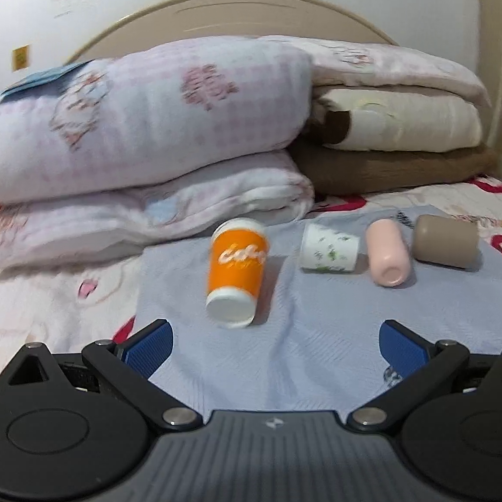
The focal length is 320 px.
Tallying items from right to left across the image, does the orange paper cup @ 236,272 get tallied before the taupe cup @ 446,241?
No.

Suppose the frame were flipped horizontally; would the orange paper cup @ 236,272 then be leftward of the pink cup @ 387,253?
No.

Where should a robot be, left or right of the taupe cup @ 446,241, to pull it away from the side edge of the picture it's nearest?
Left.

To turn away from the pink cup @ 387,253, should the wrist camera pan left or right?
Left.

